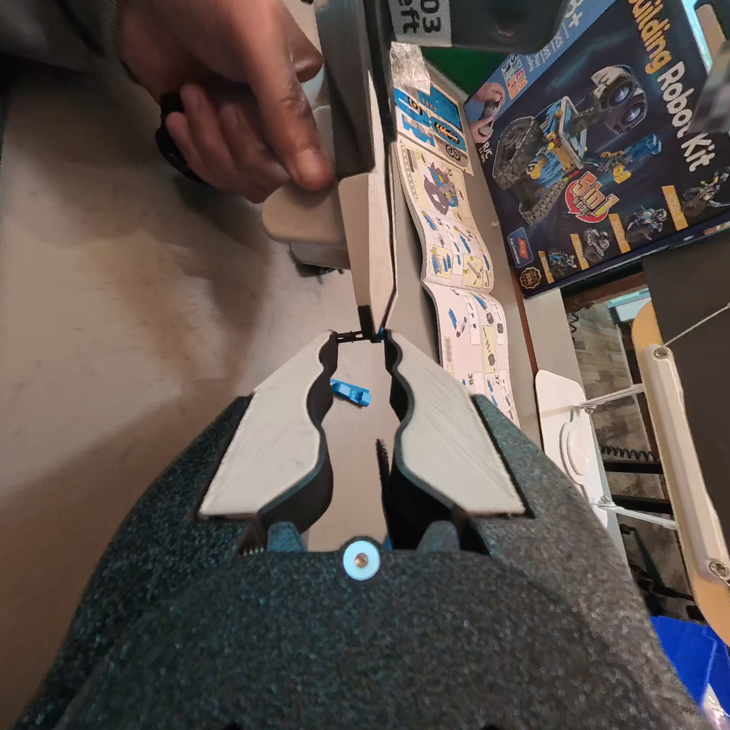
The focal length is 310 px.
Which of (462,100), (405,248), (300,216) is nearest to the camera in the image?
(300,216)

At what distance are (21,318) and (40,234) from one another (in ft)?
0.143

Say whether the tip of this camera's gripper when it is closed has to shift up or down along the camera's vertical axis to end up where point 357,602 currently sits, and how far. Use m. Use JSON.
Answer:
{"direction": "down", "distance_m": 0.051}

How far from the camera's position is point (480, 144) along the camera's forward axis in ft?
1.540

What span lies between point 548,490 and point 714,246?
44.0 centimetres

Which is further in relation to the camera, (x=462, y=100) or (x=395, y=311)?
(x=462, y=100)

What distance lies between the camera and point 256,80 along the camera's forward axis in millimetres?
124

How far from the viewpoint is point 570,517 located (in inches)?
2.43

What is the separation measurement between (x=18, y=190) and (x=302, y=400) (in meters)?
0.188

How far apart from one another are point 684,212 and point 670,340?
129 millimetres

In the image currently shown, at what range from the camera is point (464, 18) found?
0.474 feet

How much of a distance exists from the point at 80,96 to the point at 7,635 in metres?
0.263

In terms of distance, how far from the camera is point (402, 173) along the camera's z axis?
0.342 m

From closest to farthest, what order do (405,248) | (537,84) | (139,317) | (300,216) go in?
(300,216) → (139,317) → (405,248) → (537,84)

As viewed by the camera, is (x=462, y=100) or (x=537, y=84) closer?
(x=537, y=84)

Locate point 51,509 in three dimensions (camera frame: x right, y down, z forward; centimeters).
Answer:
(-13.6, 6.3, 13.3)

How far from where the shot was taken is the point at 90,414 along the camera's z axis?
0.483 feet

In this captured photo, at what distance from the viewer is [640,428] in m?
2.952

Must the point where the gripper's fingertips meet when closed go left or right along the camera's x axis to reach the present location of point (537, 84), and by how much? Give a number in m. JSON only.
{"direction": "right", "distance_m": 0.222}

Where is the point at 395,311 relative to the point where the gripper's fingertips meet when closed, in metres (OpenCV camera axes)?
(0.030, -0.035, 0.139)

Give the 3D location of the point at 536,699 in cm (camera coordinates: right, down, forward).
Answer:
(2.1, 4.2, 3.8)

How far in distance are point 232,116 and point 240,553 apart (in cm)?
18.1

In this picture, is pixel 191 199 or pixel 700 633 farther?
pixel 700 633

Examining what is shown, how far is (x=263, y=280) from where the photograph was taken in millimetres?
217

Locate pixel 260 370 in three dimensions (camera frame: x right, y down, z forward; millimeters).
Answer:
(-69, 4, 201)

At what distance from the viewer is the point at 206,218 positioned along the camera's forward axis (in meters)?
0.202

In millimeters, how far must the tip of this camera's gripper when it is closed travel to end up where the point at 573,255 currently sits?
389
